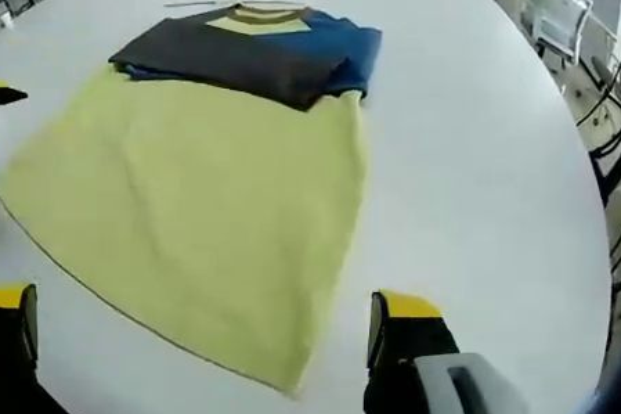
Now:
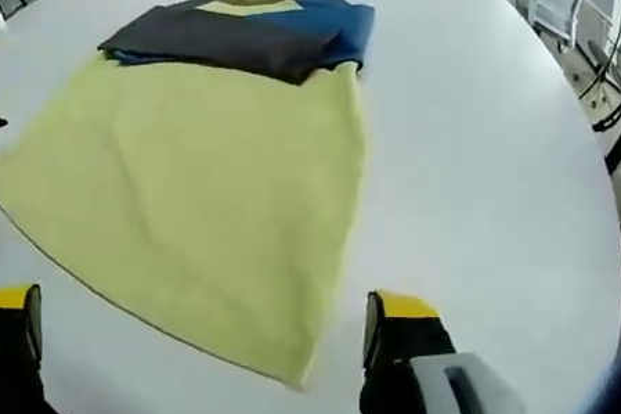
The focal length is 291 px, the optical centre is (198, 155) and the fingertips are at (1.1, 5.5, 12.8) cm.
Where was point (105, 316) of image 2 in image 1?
[112, 324]
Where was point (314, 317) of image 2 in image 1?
[310, 331]
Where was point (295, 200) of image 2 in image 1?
[296, 223]
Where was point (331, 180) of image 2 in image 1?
[331, 206]
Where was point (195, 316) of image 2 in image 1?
[199, 327]
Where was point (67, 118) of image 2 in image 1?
[76, 126]
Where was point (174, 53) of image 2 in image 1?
[185, 71]
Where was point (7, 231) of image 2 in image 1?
[17, 238]
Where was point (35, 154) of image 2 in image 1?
[45, 162]
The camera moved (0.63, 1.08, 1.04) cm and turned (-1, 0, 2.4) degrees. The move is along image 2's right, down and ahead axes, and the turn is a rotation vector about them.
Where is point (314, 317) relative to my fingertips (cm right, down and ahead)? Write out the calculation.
Same point in image 1: (310, 331)
Lens distortion: too large to triangulate
Depth by eye ≈ 11.7 cm
Right of the camera ≈ 5.6 cm
Down from the camera ≈ 7.8 cm
Offset = (right, down, depth) − fingertips = (5.6, 7.8, 11.7) − (1.1, 5.5, 12.8) = (4.5, 2.3, -1.1) cm
Between the fingers? no
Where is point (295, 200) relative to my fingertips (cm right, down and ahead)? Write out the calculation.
Same point in image 1: (296, 223)
Lens distortion: too large to triangulate
Depth by eye ≈ 16.3 cm
Right of the camera ≈ 5.7 cm
Down from the camera ≈ 2.6 cm
Offset = (right, down, depth) − fingertips = (5.7, 2.6, 16.3) − (1.1, 5.5, 12.8) = (4.6, -2.9, 3.5) cm
Between the fingers? no
